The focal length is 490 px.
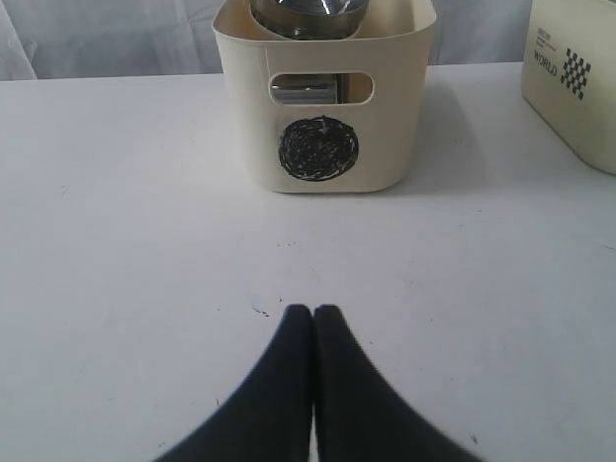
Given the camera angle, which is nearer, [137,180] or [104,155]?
[137,180]

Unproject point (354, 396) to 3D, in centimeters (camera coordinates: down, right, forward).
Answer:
(2.6, 0.7, 7.8)

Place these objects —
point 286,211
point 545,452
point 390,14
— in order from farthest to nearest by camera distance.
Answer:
point 390,14
point 286,211
point 545,452

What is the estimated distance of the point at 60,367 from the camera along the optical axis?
30.1 centimetres

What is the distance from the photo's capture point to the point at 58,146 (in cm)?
53.6

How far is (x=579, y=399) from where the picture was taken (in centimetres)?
27.4

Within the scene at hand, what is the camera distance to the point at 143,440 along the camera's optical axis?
26.3cm

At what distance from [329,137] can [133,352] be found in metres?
0.217

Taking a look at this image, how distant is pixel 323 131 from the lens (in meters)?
0.392

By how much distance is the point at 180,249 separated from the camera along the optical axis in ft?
1.273

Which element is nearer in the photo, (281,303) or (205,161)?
(281,303)

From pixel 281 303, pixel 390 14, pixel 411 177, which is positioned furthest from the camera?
pixel 390 14

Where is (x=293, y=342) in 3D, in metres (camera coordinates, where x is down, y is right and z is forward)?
(0.022, -0.003, 0.096)

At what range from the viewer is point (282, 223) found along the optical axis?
41.1 centimetres

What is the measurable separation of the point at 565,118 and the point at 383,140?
210 millimetres

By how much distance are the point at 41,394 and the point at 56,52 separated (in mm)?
618

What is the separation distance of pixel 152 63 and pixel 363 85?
479 millimetres

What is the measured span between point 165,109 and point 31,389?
397mm

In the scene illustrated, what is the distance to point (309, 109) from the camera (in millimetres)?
378

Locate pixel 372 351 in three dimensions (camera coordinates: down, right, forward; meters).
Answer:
(0.074, 0.039, 0.303)

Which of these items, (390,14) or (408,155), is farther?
(390,14)

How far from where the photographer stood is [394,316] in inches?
12.81

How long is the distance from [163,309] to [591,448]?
0.860ft
